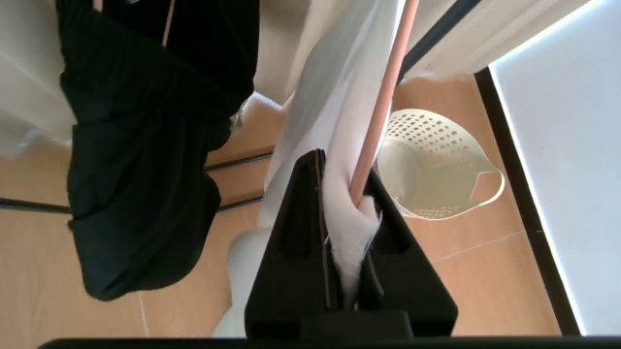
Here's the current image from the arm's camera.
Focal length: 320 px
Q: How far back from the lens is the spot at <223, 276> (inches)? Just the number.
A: 47.4
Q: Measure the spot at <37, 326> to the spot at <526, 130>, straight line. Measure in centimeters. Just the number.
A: 203.2
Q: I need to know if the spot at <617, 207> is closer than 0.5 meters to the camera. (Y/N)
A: N
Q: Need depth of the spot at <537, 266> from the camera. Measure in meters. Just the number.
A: 1.415
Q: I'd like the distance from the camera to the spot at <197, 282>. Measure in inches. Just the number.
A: 46.9
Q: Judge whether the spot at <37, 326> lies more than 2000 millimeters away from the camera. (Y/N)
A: N
